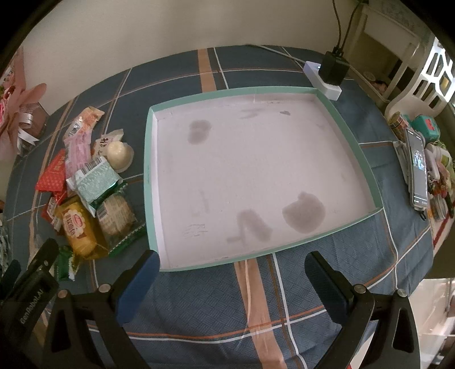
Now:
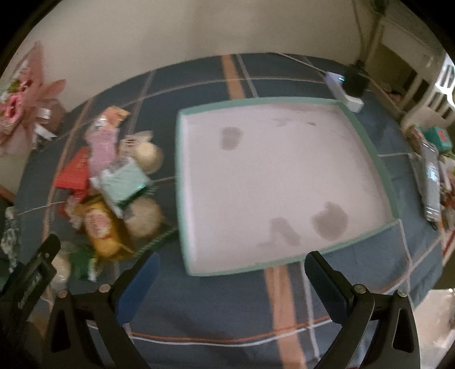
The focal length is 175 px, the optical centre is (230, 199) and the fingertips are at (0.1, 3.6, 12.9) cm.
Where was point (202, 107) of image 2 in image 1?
[171, 102]
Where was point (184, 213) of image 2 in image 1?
[152, 209]
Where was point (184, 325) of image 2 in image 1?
[158, 320]
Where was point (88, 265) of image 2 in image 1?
[68, 264]
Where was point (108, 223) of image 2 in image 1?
[82, 223]
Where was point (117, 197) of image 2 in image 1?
[90, 197]
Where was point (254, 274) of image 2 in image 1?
[222, 269]
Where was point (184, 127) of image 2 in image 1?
[153, 124]
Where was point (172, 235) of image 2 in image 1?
[141, 231]
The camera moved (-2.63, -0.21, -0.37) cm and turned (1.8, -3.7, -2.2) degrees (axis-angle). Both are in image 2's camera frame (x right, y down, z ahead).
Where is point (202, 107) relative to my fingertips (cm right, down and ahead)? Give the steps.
In image 1: (171, 102)
Lens distortion: too large to triangulate
Estimated depth ≈ 23.9 cm
Right of the camera ≈ -4.3 cm
Down from the camera ≈ -14.1 cm
From the fingertips = (right, down, depth) − fingertips = (-4.3, -14.1, 23.9) − (0.1, 3.6, 12.9) = (-4.4, -17.7, 11.0) cm
Between the fingers? no
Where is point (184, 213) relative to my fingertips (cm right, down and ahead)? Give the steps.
In image 1: (152, 209)
Lens distortion: too large to triangulate
Estimated depth ≈ 19.6 cm
Right of the camera = (x − centre x) × depth ÷ focal length = (184 − 230) × 19.6 ÷ 175 = -5.2 cm
Down from the camera = (y − centre y) × depth ÷ focal length = (213 − 199) × 19.6 ÷ 175 = 1.6 cm
From the fingertips = (right, down, depth) − fingertips = (-5.2, 1.6, 19.6) − (0.1, 3.6, 12.9) = (-5.3, -2.0, 6.7) cm
Between the fingers? no
